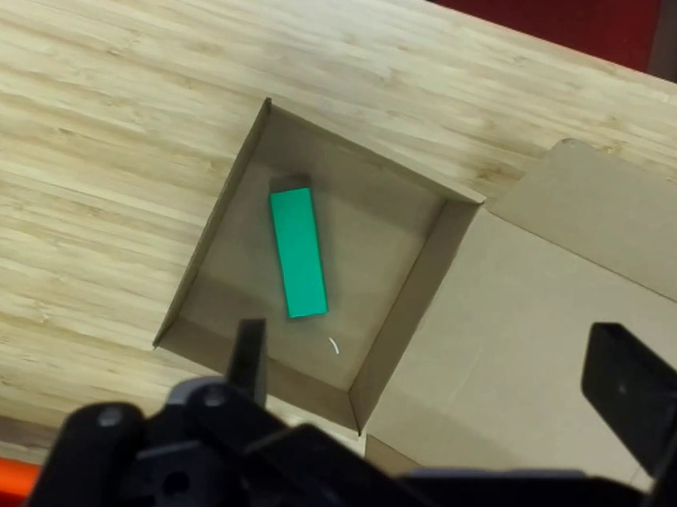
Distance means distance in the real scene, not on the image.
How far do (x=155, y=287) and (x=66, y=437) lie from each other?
1.102 feet

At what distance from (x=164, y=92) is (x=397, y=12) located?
0.170 meters

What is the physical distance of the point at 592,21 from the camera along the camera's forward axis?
124.2cm

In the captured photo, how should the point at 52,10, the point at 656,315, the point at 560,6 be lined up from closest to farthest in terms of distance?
the point at 656,315
the point at 52,10
the point at 560,6

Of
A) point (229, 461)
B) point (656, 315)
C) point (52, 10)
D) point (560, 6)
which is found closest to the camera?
point (229, 461)

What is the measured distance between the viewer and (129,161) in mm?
409

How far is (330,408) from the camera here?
403 millimetres

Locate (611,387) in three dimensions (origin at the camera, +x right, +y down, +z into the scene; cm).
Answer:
(6.8, 3.4, 14.9)

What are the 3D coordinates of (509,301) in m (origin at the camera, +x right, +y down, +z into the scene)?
(0.104, 0.030, 0.362)

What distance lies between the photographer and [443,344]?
1.222ft

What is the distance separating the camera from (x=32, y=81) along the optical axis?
0.397m

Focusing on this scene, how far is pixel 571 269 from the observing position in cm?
35.2

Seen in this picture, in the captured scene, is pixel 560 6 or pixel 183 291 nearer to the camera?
pixel 183 291

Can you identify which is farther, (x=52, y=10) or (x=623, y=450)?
(x=52, y=10)

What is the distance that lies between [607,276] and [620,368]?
0.222 meters

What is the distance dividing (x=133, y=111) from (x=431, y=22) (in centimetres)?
21.6

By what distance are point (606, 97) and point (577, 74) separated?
0.027 metres

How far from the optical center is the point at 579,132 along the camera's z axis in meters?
0.435

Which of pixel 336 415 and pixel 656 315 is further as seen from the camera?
pixel 336 415

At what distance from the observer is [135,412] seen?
10.8 cm

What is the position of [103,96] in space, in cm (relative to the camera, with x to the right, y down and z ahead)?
(-16.1, -10.8, 40.1)

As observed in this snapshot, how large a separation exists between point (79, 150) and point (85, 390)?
17.8 centimetres

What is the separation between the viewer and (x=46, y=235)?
0.413m
